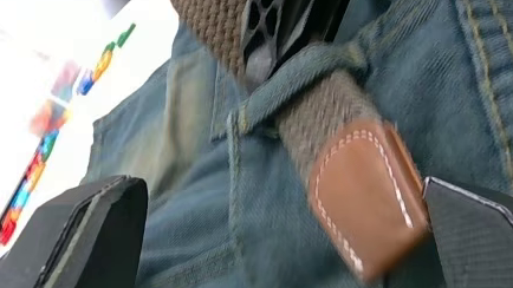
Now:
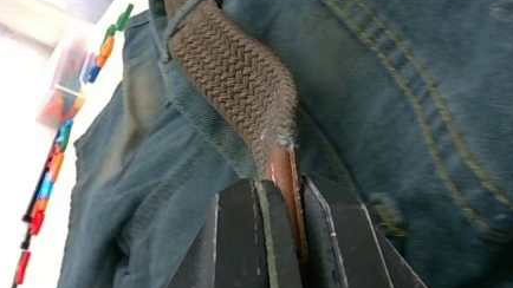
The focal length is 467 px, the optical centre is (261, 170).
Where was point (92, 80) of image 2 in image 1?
[84, 93]
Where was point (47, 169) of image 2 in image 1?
[26, 178]
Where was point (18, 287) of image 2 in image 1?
out of view
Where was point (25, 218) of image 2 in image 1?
out of view
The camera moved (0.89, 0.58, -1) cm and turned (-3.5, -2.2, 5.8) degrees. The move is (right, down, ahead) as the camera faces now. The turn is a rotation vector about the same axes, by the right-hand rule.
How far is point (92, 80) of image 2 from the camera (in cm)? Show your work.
In image 1: (84, 93)
Lens distortion: small
With the camera's turn undone = (84, 93) rotated by (3.5, 2.2, -5.8) degrees = (94, 82)
Parallax in x = 94 - 92 = 2 px, too small to triangulate
Depth by eye ≈ 65.1 cm
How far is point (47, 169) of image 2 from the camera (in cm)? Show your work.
In image 1: (26, 178)
Lens distortion: small
With the camera's turn undone = (26, 178) rotated by (3.5, 2.2, -5.8) degrees = (49, 172)
Parallax in y = 172 - 169 = 3 px, too small to triangulate
Depth by eye ≈ 64.7 cm
